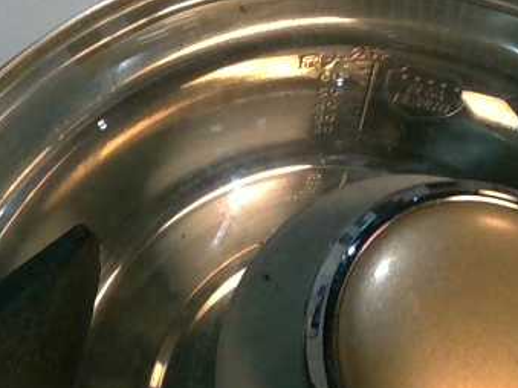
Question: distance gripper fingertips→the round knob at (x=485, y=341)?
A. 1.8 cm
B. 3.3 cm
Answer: B

